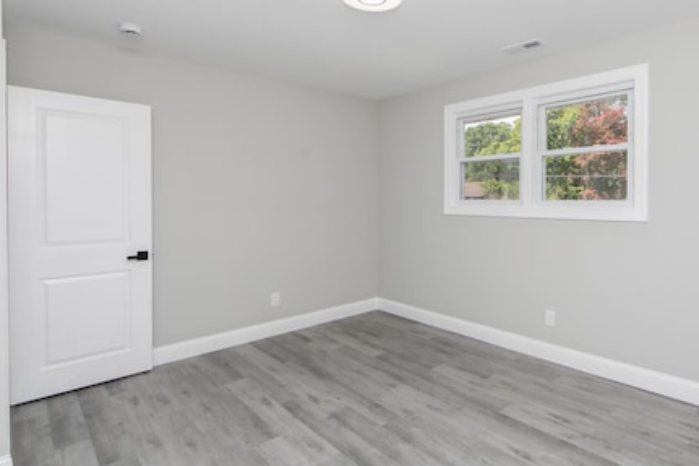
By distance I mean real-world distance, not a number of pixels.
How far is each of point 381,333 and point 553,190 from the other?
215 cm

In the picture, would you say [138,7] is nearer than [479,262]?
Yes

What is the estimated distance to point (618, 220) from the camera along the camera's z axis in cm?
286

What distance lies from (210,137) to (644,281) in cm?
372

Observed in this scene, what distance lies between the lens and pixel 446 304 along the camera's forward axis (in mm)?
4330

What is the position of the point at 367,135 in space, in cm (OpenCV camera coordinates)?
(25, -116, 501)

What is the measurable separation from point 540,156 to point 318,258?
252 centimetres

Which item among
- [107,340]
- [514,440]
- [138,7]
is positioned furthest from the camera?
[107,340]

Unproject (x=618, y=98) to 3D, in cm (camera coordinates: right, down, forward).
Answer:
(205, -102, 290)

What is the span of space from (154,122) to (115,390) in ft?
6.67

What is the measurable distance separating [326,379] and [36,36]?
3154 millimetres

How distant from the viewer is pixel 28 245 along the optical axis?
10.6ft

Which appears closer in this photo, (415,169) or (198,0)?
(198,0)

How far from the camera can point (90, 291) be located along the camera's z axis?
136 inches

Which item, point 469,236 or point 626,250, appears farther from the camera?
point 469,236

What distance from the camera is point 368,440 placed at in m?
2.51

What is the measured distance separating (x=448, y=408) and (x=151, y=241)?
8.49 ft

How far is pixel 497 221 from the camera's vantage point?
12.4 ft

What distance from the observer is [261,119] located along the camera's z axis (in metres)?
4.24

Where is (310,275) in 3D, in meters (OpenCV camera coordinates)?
(-0.36, 0.43, 4.70)

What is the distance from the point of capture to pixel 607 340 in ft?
9.86

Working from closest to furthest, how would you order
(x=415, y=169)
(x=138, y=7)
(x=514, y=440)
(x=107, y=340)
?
(x=514, y=440)
(x=138, y=7)
(x=107, y=340)
(x=415, y=169)

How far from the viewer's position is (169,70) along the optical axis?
377 cm
